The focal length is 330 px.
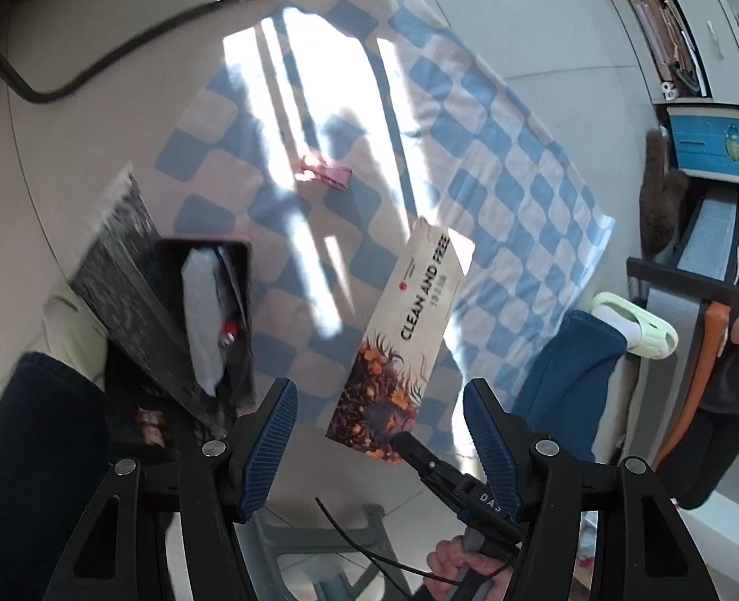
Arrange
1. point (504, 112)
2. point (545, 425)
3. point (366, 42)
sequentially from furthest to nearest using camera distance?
1. point (545, 425)
2. point (504, 112)
3. point (366, 42)

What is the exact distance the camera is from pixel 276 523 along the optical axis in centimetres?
41.4

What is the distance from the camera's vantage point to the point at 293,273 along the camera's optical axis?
1.135 feet

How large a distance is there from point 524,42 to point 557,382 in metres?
0.604

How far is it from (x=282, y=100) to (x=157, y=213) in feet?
0.571

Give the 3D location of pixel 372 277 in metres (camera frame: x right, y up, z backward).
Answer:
(0.004, 0.027, -0.384)

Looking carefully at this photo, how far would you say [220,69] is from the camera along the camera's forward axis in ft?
0.856

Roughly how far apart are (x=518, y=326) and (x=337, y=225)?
33.9cm

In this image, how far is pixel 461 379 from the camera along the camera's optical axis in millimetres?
479

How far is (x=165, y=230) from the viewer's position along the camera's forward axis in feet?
0.935

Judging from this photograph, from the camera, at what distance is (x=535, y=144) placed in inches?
17.17

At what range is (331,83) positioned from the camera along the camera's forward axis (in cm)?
30.9

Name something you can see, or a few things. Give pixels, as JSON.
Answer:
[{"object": "black box", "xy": [169, 322]}, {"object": "flat packet", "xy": [412, 332]}]

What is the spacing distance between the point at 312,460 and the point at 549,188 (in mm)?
552

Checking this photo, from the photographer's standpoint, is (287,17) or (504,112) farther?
(504,112)

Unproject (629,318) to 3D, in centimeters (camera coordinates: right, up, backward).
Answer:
(55.1, -4.1, -54.5)

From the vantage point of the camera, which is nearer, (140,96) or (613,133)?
(140,96)

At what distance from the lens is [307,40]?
0.284 m
